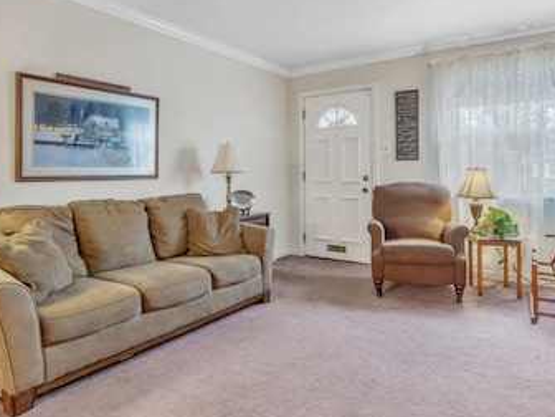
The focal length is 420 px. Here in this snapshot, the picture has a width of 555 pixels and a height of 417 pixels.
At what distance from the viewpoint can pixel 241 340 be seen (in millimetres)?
2790

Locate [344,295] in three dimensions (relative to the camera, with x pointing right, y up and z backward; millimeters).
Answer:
(577, -735, -3751)

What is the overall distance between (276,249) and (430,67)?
277 cm

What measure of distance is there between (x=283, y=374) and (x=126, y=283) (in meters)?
1.07

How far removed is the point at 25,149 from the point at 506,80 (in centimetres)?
418

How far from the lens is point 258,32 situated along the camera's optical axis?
393 cm

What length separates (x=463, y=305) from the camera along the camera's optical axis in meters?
3.49

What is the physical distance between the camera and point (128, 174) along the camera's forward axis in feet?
11.3

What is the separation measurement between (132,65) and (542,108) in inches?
146

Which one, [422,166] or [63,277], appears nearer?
[63,277]

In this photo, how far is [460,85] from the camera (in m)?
4.21

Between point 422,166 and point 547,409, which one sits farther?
point 422,166

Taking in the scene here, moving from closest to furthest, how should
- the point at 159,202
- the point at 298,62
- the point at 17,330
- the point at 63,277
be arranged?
the point at 17,330 → the point at 63,277 → the point at 159,202 → the point at 298,62

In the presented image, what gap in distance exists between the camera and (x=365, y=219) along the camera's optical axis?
4.94 meters

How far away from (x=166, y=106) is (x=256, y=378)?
8.28 feet

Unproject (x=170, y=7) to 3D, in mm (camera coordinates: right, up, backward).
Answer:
(-882, 1664, -3274)

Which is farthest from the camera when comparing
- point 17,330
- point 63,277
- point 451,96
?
point 451,96

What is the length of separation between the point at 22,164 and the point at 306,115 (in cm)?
343

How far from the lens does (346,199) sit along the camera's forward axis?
16.6 feet

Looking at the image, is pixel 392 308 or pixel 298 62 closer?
pixel 392 308

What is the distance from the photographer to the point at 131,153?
3455mm

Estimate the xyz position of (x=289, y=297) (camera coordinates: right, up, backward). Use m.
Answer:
(0.10, -0.75, -3.72)

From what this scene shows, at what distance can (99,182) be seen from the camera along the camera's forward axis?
3.27 meters
